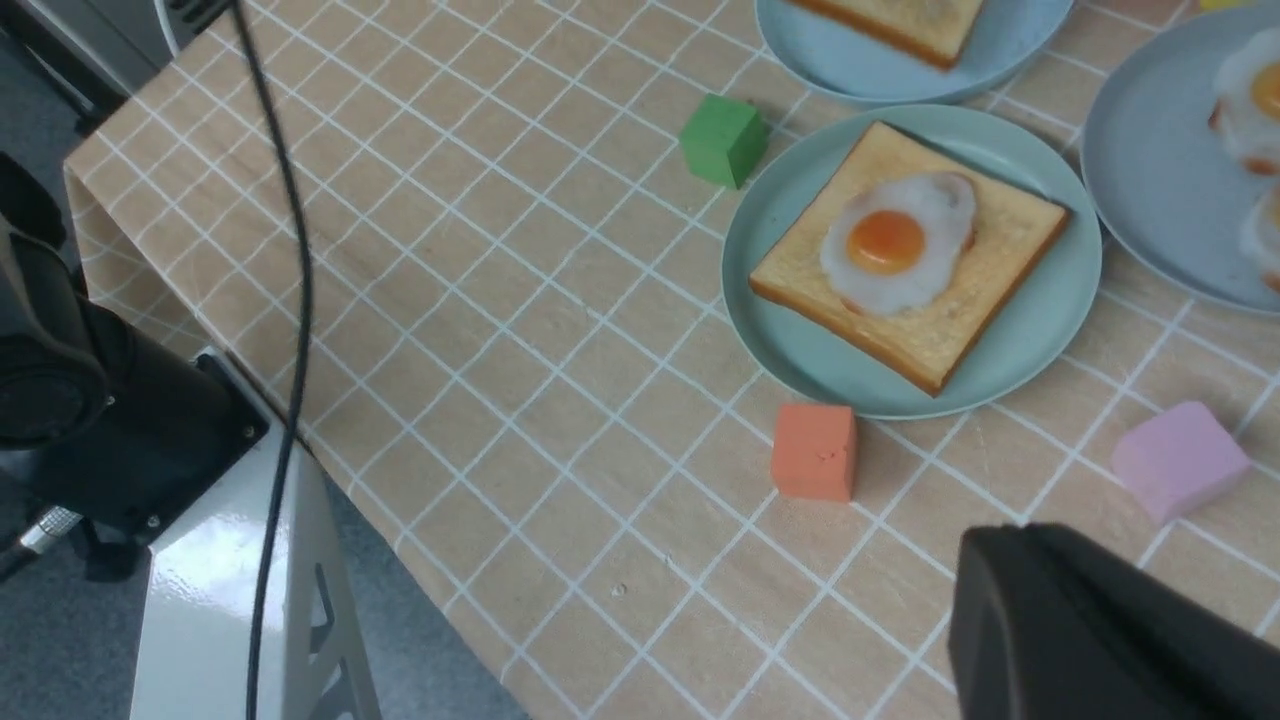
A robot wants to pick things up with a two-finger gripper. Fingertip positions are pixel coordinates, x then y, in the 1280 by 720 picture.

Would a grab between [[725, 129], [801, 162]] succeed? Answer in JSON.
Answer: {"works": false, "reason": "finger_hits_object"}

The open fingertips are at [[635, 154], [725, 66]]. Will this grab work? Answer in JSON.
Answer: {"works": false, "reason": "misses"}

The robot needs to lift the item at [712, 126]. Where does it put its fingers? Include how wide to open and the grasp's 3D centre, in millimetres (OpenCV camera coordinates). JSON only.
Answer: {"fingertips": [[679, 196], [773, 108]], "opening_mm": 79, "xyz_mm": [40, -133, 537]}

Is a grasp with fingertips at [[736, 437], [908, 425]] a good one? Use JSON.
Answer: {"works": true}

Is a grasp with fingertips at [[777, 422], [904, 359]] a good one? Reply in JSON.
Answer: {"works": false, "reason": "slips"}

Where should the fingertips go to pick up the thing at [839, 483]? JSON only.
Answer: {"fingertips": [[760, 454], [878, 466]]}

